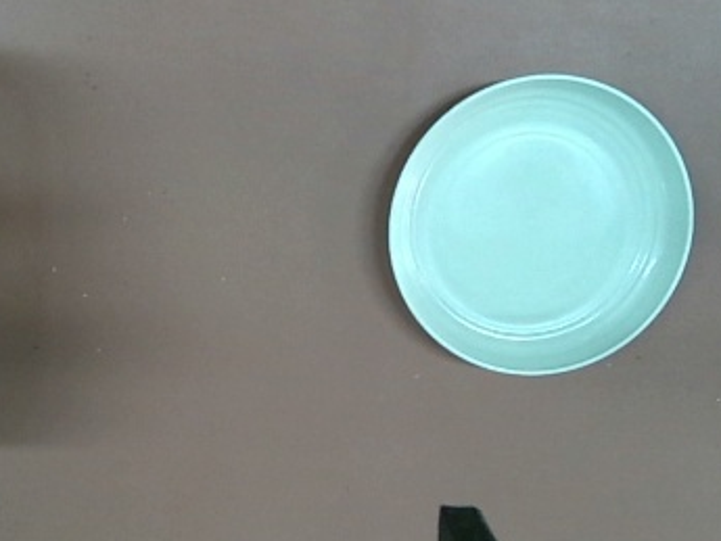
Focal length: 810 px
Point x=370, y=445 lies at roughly 59.0 centimeters from the camera.
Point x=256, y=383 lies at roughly 56.8 centimeters from the camera.
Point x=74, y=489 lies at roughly 56.9 centimeters from the camera.
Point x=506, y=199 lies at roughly 55.4 centimeters from the camera.
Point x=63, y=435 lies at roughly 55.9 centimeters from the camera.
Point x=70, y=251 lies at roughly 53.0 centimeters from the camera.
